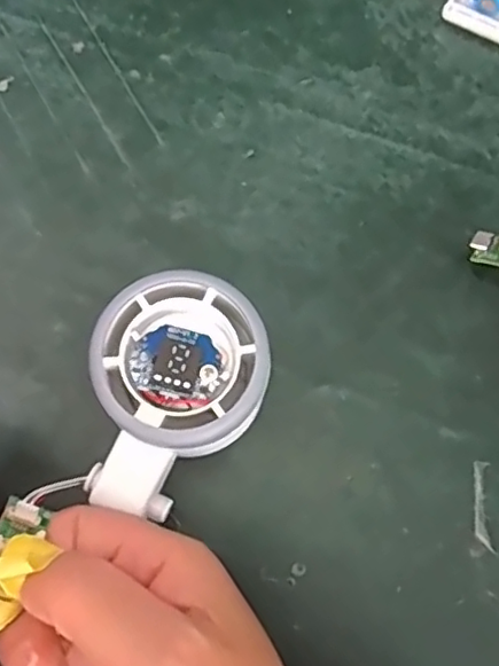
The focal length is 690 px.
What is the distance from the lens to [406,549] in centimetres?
26.2

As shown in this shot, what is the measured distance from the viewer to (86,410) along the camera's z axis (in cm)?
27.5

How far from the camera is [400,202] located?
0.294 metres

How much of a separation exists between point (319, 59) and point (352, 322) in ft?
0.403

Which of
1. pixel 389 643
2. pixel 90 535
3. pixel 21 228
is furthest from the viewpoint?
pixel 21 228

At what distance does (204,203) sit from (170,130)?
0.123 feet

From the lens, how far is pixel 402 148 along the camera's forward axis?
0.299 metres

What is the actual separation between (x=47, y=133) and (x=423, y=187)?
6.50 inches

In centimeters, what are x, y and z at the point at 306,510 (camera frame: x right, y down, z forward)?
(2.2, 6.9, 26.5)

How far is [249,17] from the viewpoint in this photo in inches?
12.29

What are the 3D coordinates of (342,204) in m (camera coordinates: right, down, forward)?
(0.040, -0.055, 0.293)

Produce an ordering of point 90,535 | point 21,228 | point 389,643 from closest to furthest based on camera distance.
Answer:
point 90,535 → point 389,643 → point 21,228

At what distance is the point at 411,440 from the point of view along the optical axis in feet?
0.890

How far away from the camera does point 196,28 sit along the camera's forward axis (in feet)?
1.023

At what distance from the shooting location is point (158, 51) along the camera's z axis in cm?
30.9

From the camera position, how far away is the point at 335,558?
26.1cm

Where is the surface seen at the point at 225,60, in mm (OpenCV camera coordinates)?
(-11, -122, 308)

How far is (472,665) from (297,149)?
216mm

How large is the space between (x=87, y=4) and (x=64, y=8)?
0.41 inches

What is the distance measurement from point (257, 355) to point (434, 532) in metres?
0.104

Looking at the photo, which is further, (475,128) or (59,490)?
(475,128)

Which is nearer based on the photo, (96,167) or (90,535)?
(90,535)
